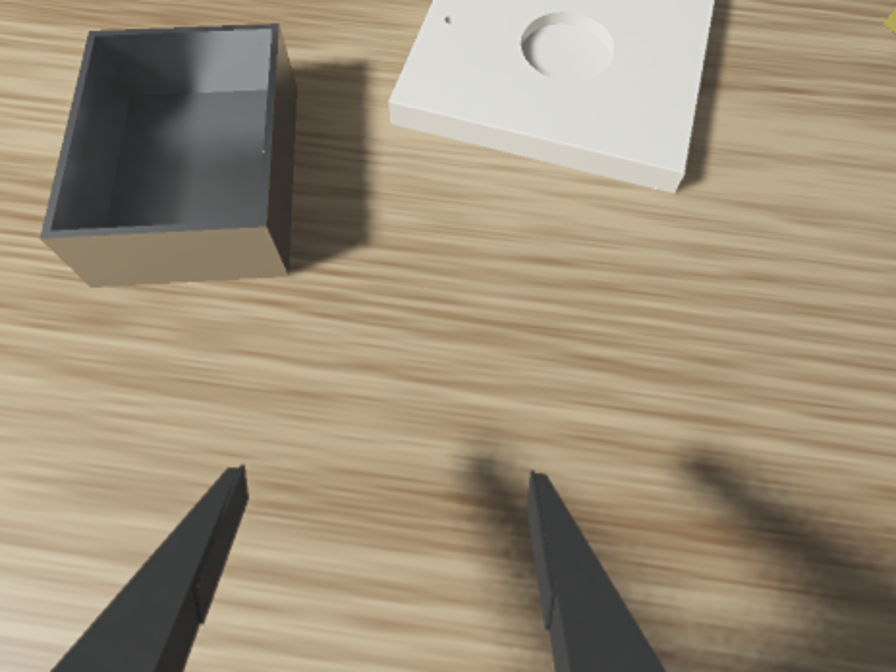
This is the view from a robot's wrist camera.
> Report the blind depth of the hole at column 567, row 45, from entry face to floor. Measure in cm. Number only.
0.7
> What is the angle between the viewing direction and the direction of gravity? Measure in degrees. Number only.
22
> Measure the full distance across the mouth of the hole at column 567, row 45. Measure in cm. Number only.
3.9
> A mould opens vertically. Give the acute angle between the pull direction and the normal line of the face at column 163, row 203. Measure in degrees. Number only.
0
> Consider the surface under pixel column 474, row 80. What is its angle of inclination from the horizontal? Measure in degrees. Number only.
0
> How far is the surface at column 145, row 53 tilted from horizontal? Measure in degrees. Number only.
90
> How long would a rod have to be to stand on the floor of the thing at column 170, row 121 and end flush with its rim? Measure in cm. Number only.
3.3
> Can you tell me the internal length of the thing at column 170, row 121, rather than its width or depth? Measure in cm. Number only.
8.5
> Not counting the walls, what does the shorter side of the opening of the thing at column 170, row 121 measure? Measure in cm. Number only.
6.6
